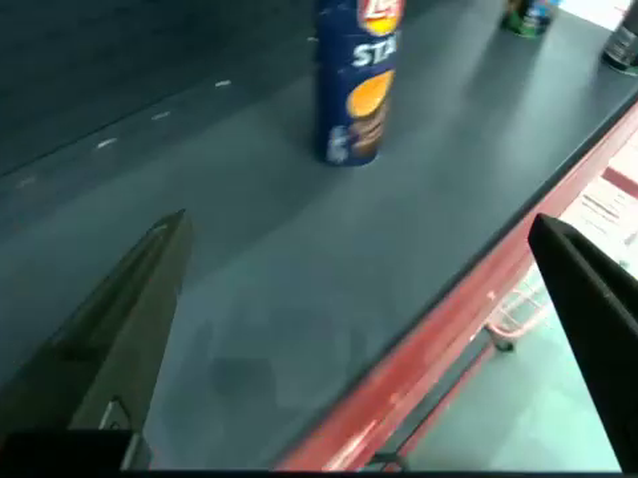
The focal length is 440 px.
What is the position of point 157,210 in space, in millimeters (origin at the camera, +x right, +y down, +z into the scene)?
(-147, -26, 403)

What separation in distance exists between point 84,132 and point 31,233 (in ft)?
0.331

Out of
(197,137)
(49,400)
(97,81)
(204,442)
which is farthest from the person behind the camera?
(197,137)

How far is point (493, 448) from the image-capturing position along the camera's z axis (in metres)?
1.153

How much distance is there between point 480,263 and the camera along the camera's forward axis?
0.363m

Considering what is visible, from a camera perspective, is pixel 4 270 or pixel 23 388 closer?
pixel 23 388

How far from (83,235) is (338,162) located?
0.239 m

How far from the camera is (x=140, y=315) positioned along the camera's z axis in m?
0.092

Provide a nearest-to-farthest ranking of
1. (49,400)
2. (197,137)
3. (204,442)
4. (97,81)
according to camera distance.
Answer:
(49,400), (204,442), (97,81), (197,137)

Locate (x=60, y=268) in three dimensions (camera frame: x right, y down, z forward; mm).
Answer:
(-213, 25, 366)

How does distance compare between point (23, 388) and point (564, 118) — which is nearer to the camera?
point (23, 388)

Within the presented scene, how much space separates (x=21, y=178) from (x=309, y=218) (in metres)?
0.238

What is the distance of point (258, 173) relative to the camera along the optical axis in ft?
1.413

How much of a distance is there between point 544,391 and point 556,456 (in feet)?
0.567

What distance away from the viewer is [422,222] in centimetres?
39.0

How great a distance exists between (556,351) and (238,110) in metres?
1.255

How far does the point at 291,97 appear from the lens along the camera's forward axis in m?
0.504

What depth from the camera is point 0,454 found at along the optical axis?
0.062m

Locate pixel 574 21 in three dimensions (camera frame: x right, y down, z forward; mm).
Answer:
(366, -311, 616)

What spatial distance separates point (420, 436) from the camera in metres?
1.122

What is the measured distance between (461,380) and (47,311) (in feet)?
3.473

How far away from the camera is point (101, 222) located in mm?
395

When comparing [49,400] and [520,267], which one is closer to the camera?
[49,400]
